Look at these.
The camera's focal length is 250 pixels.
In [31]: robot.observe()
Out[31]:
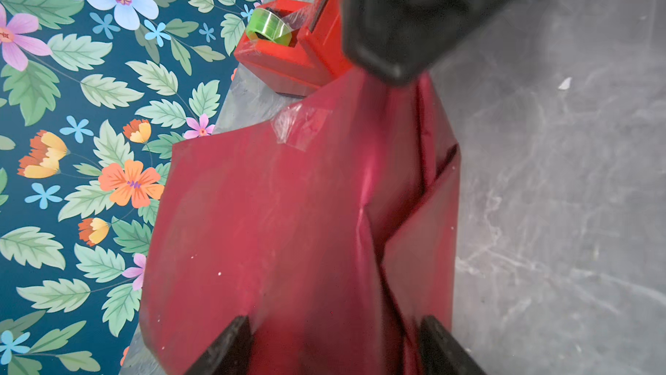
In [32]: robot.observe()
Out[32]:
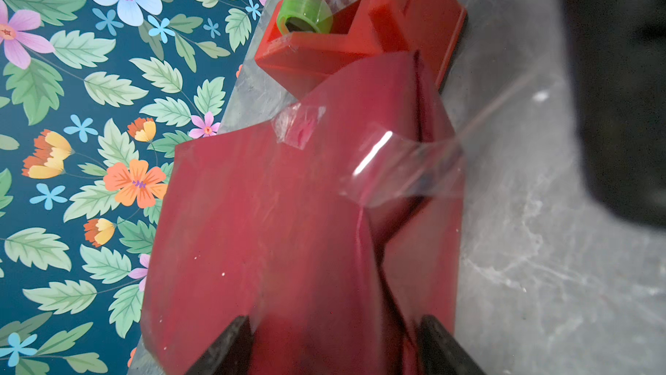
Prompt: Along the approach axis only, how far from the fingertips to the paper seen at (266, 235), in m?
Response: approx. 0.026 metres

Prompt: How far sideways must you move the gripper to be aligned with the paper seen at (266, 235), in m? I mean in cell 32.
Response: left: 0.030 metres

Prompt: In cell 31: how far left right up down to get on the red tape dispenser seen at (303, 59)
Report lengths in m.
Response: left: 0.024 metres, up: 0.087 metres

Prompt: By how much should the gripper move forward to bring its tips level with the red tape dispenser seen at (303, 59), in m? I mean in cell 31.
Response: approx. 0.157 metres

